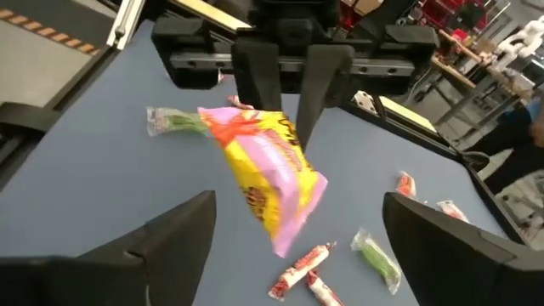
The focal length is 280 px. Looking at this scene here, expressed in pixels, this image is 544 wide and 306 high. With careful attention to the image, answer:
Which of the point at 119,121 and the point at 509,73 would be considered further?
the point at 509,73

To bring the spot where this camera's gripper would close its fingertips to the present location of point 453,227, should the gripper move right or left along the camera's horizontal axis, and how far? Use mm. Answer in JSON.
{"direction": "right", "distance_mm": 39}

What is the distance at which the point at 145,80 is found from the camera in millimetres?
317

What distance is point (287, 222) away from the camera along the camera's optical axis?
0.380ft

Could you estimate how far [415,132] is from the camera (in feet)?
2.018

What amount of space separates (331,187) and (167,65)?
0.244 m

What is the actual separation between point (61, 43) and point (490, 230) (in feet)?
6.051

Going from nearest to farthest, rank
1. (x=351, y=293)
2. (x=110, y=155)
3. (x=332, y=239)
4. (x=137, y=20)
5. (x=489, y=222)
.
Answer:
1. (x=110, y=155)
2. (x=351, y=293)
3. (x=332, y=239)
4. (x=137, y=20)
5. (x=489, y=222)

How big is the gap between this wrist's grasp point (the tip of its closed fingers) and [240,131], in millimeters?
40

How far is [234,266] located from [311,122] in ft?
0.444

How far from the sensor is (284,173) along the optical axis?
0.378ft

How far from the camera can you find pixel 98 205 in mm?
202

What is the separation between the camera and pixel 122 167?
0.232 metres

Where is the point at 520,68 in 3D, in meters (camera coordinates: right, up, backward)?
(2.716, 0.950, -3.015)

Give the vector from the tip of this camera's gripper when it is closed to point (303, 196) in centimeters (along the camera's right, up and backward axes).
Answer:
(0.2, 0.0, -1.3)

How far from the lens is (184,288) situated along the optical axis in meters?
0.080

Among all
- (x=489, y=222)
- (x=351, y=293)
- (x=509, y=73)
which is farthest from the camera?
(x=509, y=73)

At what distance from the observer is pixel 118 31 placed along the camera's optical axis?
33.5 cm

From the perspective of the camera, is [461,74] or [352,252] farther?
[461,74]

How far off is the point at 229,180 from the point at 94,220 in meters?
0.119

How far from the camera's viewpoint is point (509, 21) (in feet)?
12.877

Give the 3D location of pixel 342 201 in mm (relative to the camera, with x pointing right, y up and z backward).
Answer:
(85, -59, -344)

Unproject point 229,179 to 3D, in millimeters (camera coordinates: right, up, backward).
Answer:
(-46, -26, -279)

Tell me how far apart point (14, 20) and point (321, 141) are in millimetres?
1724

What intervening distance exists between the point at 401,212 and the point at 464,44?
14.091ft

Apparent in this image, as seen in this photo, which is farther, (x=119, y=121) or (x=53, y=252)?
(x=119, y=121)

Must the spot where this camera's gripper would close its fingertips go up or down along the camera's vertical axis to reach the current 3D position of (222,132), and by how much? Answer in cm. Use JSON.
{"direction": "up", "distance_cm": 2.8}
